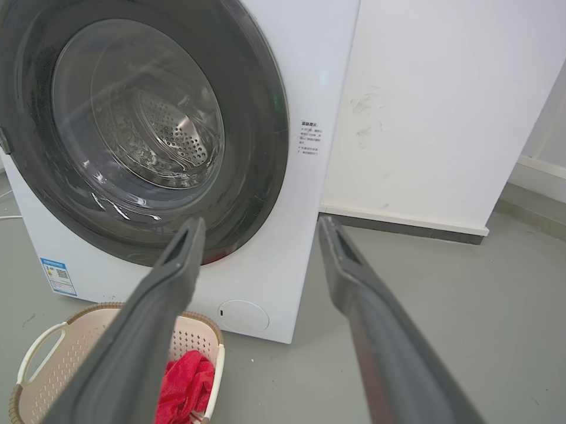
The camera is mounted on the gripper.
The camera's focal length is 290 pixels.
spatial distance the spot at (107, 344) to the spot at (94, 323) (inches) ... 24
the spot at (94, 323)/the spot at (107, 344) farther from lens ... spot at (94, 323)
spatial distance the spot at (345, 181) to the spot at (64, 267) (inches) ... 35
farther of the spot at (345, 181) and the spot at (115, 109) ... spot at (345, 181)
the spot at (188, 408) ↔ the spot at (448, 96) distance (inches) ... 42
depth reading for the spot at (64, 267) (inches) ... 25
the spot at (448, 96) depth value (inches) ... 36
